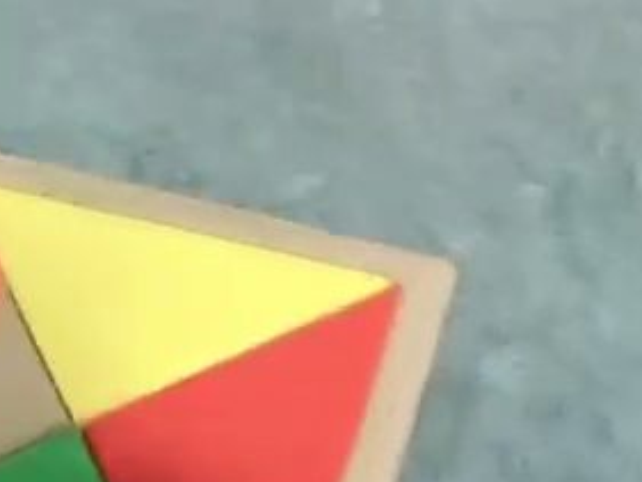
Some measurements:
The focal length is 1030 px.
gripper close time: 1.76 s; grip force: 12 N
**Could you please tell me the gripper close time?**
1.76 s

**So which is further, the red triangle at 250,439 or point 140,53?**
Point 140,53

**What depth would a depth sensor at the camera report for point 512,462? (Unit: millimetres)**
200 mm

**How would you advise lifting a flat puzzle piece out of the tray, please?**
Gently pry up one edge first.

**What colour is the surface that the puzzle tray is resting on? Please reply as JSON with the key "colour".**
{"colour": "grey-green"}

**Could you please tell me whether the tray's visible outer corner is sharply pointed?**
No, that corner is rounded.

